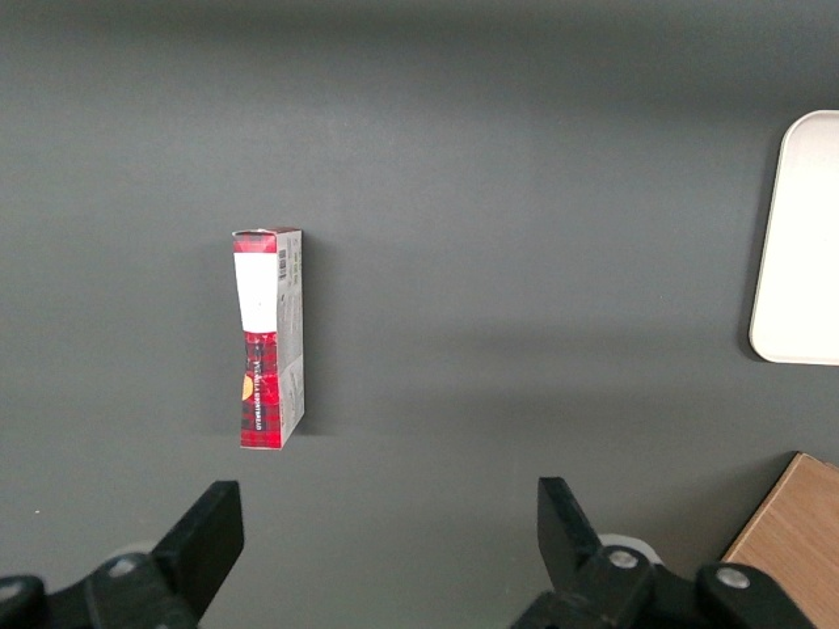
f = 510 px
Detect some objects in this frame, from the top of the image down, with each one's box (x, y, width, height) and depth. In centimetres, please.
white tray: [750, 111, 89, 253]; 53.7 cm
red and white box: [233, 228, 71, 221]; 43.0 cm
brown wooden block: [724, 453, 115, 176]; 53.1 cm

